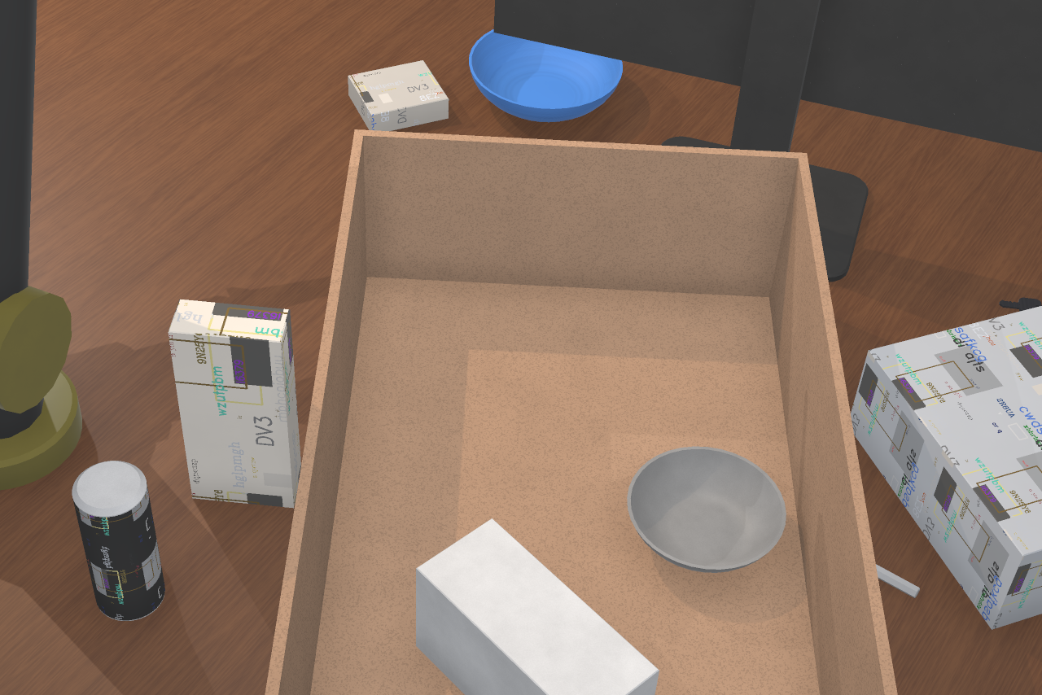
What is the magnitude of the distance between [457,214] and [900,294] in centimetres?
43.8

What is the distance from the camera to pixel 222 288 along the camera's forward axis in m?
1.521

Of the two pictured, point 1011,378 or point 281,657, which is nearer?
point 281,657

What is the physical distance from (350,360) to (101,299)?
26.7 centimetres

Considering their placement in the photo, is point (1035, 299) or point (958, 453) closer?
point (958, 453)

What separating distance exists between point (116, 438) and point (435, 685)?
0.371m

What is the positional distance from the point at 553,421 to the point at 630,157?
0.243m

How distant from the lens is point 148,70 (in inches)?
69.38

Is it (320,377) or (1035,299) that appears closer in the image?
(320,377)

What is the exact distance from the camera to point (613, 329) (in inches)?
59.14

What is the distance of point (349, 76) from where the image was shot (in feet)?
5.662

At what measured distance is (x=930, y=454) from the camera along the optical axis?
1.309 m

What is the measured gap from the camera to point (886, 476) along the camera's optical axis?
1.385m

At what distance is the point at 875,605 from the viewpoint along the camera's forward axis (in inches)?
42.60

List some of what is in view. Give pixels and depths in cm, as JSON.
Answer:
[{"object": "can", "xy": [119, 539], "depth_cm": 117.6}, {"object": "key", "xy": [1021, 303], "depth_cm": 155.4}]

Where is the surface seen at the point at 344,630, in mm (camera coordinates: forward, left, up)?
(1248, 136, -218)

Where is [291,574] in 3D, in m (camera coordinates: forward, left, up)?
(1.077, 0.153, -0.151)

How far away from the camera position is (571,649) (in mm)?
1128
